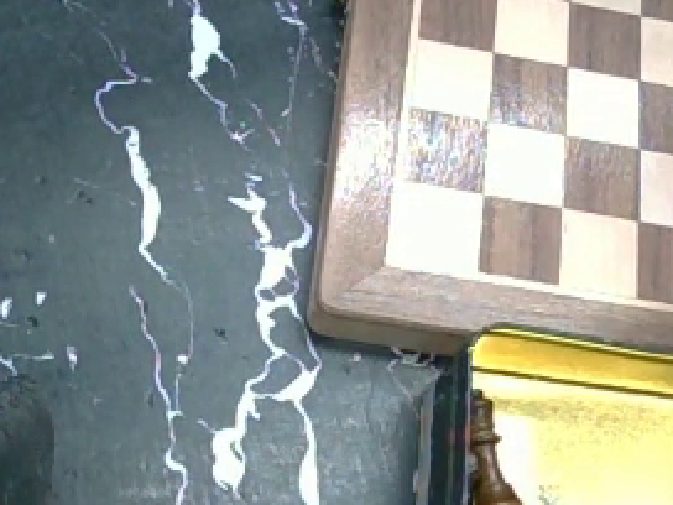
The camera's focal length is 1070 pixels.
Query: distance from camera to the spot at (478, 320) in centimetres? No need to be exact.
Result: 37 centimeters.
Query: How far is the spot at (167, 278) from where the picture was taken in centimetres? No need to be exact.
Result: 38 centimeters.
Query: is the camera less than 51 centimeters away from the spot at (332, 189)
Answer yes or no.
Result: Yes.
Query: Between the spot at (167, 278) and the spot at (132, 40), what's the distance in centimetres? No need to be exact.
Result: 10 centimeters.
